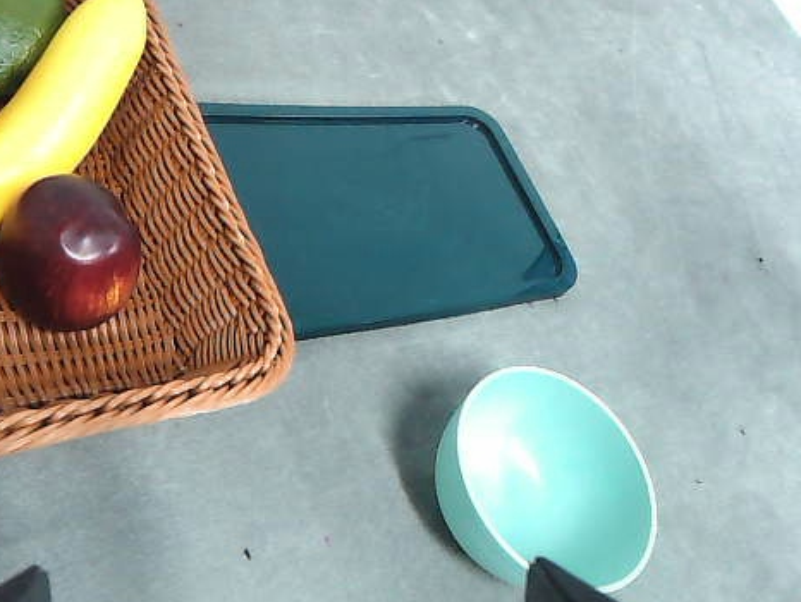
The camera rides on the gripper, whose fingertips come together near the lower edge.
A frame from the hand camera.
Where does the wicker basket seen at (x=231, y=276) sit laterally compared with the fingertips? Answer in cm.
Left by 3.0 cm

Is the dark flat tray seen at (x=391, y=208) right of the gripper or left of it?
Right

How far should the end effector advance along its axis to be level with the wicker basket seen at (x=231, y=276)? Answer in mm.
About 261 mm

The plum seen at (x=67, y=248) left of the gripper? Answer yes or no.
Yes

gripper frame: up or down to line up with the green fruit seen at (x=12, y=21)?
Up

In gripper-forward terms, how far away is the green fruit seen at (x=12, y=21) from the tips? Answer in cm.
About 31.0 cm

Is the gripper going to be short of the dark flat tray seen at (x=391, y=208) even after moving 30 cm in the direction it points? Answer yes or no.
Yes

